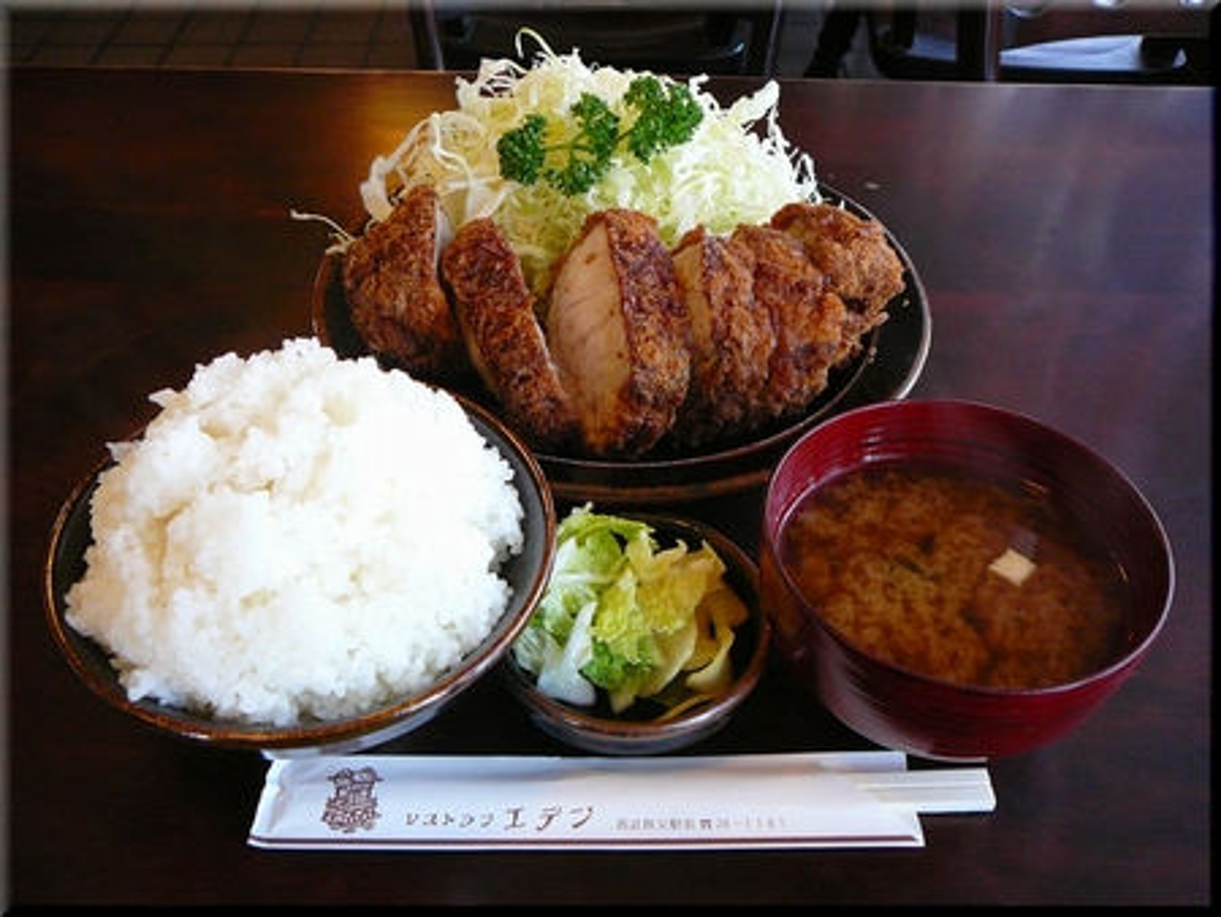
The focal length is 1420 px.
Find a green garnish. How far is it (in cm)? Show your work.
Location: (601, 137)
Opposite edges: (500, 169), (698, 104)
Span in the image = √((698 - 500)² + (169 - 104)²) = 208 px
True span ≈ 8.0 cm
Depth = focal length × true span / span in the image = 1420 × 8.0 / 208 = 54.6 cm
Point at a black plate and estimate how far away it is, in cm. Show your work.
Location: (709, 462)
Opposite edges: (324, 343), (915, 381)
Span in the image = √((915 - 324)² + (381 - 343)²) = 592 px
True span ≈ 19.6 cm
Depth = focal length × true span / span in the image = 1420 × 19.6 / 592 = 47.0 cm
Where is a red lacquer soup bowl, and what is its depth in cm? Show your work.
Location: (961, 576)
Opposite edges: (766, 527), (1157, 625)
Span in the image = √((1157 - 766)² + (625 - 527)²) = 403 px
True span ≈ 11.7 cm
Depth = focal length × true span / span in the image = 1420 × 11.7 / 403 = 41.2 cm
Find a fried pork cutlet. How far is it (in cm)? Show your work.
Location: (619, 332)
Opposite edges: (611, 210), (628, 457)
Span in the image = √((628 - 611)² + (457 - 210)²) = 248 px
True span ≈ 8.3 cm
Depth = focal length × true span / span in the image = 1420 × 8.3 / 248 = 47.5 cm
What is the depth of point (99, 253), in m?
0.609
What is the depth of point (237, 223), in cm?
63.1
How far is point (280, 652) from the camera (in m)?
0.380
